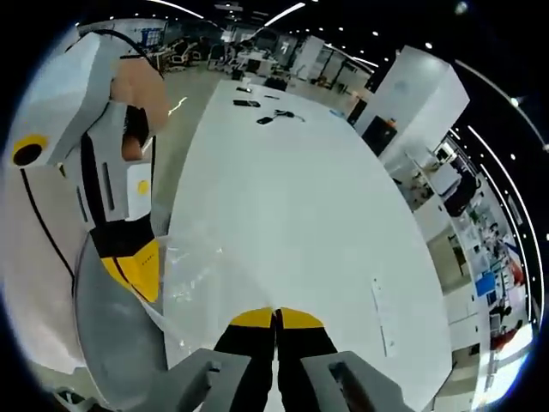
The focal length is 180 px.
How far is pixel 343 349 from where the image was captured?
0.351 metres

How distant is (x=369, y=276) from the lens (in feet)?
1.663

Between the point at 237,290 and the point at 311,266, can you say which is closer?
the point at 237,290

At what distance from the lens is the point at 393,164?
7.393 ft

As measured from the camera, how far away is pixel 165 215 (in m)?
0.405

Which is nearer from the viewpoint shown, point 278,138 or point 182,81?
point 278,138

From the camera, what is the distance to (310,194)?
622 mm

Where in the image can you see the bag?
(190, 276)

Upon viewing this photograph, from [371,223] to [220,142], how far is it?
66.7 centimetres

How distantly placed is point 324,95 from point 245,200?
5.696 m

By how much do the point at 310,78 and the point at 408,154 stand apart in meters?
4.574

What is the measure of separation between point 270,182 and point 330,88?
6.232 m

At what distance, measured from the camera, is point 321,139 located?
0.927 metres

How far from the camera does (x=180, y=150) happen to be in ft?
6.548

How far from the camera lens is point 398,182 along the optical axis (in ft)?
8.255

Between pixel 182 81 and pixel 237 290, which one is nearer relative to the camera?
pixel 237 290

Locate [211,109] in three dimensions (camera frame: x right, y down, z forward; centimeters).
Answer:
(-32.9, -57.8, 77.0)

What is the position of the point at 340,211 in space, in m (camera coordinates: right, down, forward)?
(0.238, -0.034, 0.626)
